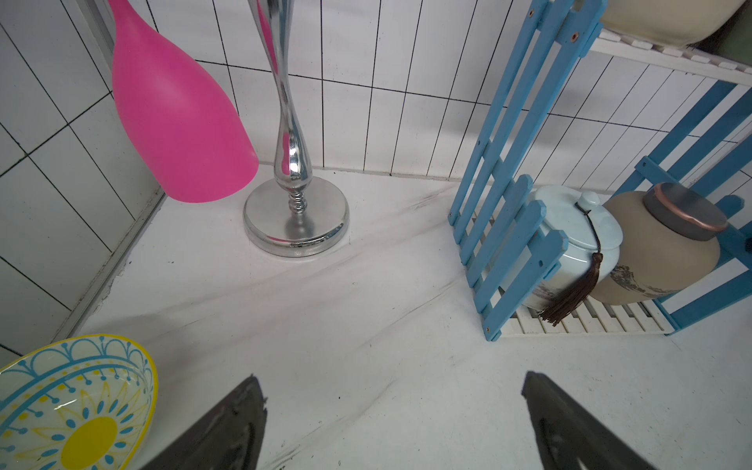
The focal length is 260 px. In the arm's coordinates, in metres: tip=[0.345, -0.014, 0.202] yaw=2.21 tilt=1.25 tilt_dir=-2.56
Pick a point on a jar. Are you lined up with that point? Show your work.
Jar: at (672, 222)
Spot straight below the gripper: (346, 459)
Gap right in the picture ~ 0.312 m
Gap up in the picture ~ 0.173 m
Picture right, in the arm's axes = (cos(yaw), sin(yaw)) = (cos(2.21), sin(2.21)) = (-0.597, 0.803)
Picture up, in the arm's axes = (-sin(yaw), cos(yaw)) = (-0.803, -0.597)
Move = gap right * picture right + gap up * picture up = 0.312 * (-0.597, 0.803) + 0.173 * (-0.803, -0.597) = (-0.325, 0.147) m
Target = tip + move = (0.345, -0.014) + (-0.325, 0.147) = (0.020, 0.133) m
Distance to move = sqrt((-0.325)**2 + 0.147**2) = 0.357 m
Lined up (within 0.02 m)? 0.357 >= 0.02, so no
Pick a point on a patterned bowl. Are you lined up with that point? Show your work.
Patterned bowl: at (79, 389)
Spot straight below the gripper: (346, 459)
Gap right in the picture ~ -0.228 m
Gap up in the picture ~ 0.037 m
Picture right, in the arm's axes = (cos(yaw), sin(yaw)) = (cos(2.21), sin(2.21)) = (-0.597, 0.803)
Picture up, in the arm's axes = (-sin(yaw), cos(yaw)) = (-0.803, -0.597)
Move = gap right * picture right + gap up * picture up = -0.228 * (-0.597, 0.803) + 0.037 * (-0.803, -0.597) = (0.106, -0.205) m
Target = tip + move = (0.345, -0.014) + (0.106, -0.205) = (0.451, -0.219) m
Distance to move = sqrt(0.106**2 + (-0.205)**2) = 0.231 m
Lined up (within 0.02 m)? 0.231 >= 0.02, so no
